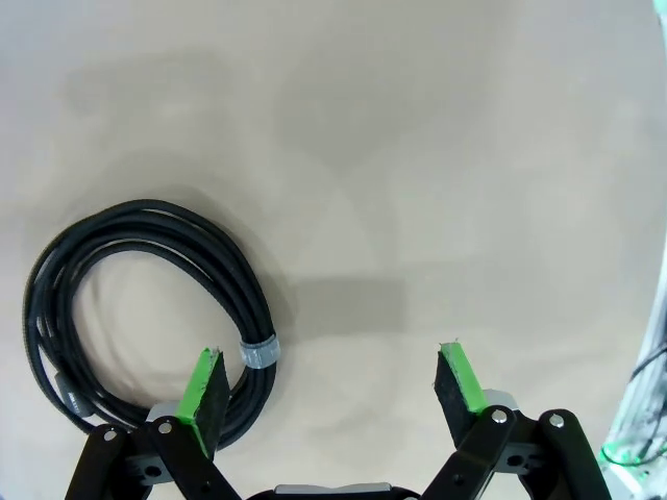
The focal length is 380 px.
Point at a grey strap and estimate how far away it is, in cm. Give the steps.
Position in the image: (257, 356)
Endpoints: (242, 357), (280, 349)
Span in pixels = sqrt((280 - 242)^2 + (357 - 349)^2) = 39 px
Physical span ≈ 1.8 cm
Distance = focal length * physical span / span in pixels = 380 * 1.8 / 39 = 17.5 cm
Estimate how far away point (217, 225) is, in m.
0.158
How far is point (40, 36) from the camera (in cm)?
12.5
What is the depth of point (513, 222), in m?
0.163
